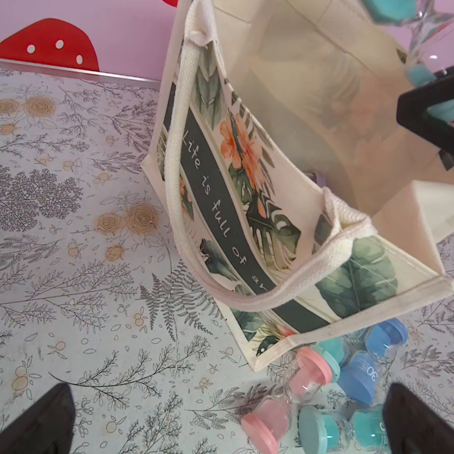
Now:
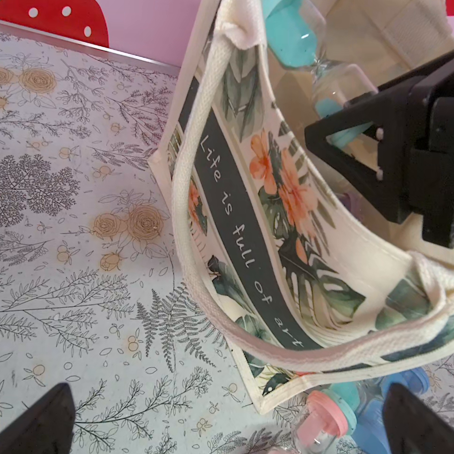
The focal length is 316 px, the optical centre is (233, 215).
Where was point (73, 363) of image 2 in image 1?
[89, 338]
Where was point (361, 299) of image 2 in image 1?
[298, 233]
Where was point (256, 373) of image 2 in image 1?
[249, 338]
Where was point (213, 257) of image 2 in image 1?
[203, 240]
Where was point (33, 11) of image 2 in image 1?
[31, 48]
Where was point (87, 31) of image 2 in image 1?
[79, 59]
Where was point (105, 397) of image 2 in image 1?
[118, 365]
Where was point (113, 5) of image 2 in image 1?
[100, 34]
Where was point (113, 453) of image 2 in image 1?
[128, 410]
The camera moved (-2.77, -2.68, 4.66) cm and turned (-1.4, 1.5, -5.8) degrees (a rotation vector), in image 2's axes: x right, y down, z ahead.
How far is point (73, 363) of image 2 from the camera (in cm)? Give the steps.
Match in image 1: (89, 338)
Lens distortion: small, but non-square pixels can throw off triangulation
Depth by eye ≈ 28.1 cm
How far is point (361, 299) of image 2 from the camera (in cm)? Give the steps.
Match in image 1: (298, 233)
Lens distortion: small, but non-square pixels can throw off triangulation
Depth by eye ≈ 14.8 cm
